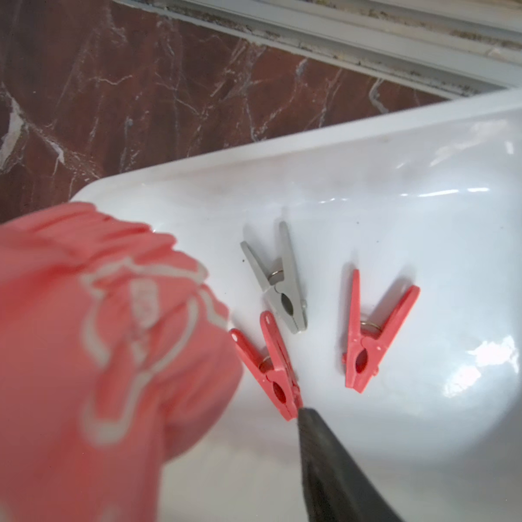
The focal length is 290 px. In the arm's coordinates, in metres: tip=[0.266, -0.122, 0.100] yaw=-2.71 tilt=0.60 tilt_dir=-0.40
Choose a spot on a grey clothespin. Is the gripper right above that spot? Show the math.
Grey clothespin: pixel (281, 281)
Spot straight below the gripper: (278, 352)
Offset right in the image ≈ 0.000 m
Offset up in the image ≈ 0.036 m
Image right, in the arm's axes = (cos(yaw), sin(yaw)) = (cos(-2.71), sin(-2.71)) = (-0.908, -0.418)
Image up, in the arm's axes = (-sin(yaw), cos(yaw)) = (0.418, -0.908)
Move = offset right × image right + offset up × image up = 0.000 × (-0.908, -0.418) + 0.036 × (0.418, -0.908) = (0.015, -0.033) m
Goal = tip + move = (0.266, -0.122) + (0.015, -0.033) = (0.281, -0.155) m
Distance to move = √(0.015² + (-0.033)²) = 0.036 m
Lined up (within 0.02 m)? 0.036 ≥ 0.02, so no
